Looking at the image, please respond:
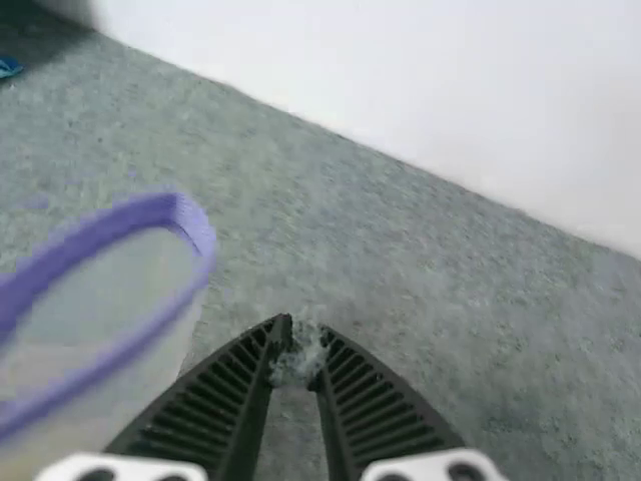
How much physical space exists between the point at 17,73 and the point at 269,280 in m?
0.357

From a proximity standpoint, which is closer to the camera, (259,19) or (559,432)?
(559,432)

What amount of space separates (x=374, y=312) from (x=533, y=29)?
23.4 cm

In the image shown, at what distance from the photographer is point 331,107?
44.2 cm

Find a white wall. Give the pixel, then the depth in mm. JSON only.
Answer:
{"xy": [402, 81], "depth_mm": 387}

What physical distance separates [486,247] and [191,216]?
1.024 ft

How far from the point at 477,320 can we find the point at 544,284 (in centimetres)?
7.5

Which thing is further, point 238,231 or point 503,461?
point 238,231

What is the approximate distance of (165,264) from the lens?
14.29 inches

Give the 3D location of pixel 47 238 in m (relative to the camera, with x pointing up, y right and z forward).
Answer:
(0.002, -0.228, 0.365)

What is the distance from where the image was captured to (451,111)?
1.275 ft

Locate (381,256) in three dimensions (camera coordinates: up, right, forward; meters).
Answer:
(-0.012, 0.044, 0.387)

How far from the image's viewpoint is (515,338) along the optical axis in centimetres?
35.8

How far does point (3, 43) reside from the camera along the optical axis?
1.610 ft

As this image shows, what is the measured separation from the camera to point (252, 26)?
41.2 cm

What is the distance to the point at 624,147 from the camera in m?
0.348

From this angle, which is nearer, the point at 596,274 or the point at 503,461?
the point at 503,461

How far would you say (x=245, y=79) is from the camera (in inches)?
18.34
